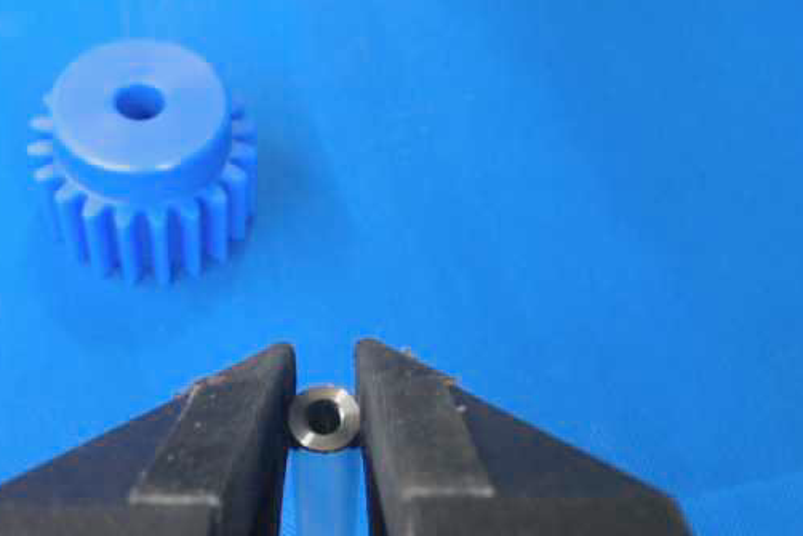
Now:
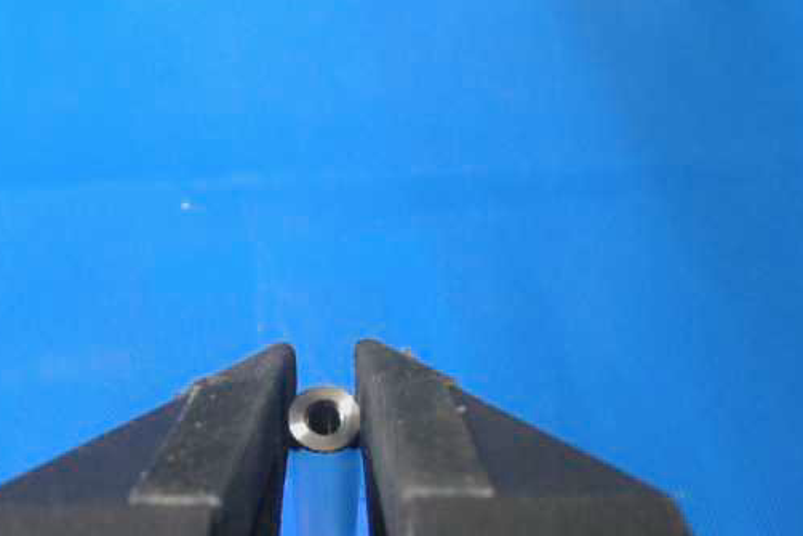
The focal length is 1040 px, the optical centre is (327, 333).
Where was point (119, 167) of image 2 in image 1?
out of view
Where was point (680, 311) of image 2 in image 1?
out of view
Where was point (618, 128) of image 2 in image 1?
out of view
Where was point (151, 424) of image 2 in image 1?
on the gripper
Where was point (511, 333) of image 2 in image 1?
[322, 6]
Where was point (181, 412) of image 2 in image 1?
on the gripper
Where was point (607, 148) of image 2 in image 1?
out of view
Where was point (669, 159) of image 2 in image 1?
out of view
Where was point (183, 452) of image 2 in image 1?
on the gripper
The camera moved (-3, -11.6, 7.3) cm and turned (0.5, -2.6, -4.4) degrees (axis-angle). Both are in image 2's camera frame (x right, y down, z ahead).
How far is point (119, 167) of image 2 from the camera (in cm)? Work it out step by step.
Same point in image 1: out of view, so can't triangulate
Depth ≈ 33.3 cm
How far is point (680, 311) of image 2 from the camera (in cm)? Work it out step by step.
Same point in image 1: out of view, so can't triangulate
Depth ≈ 31.8 cm
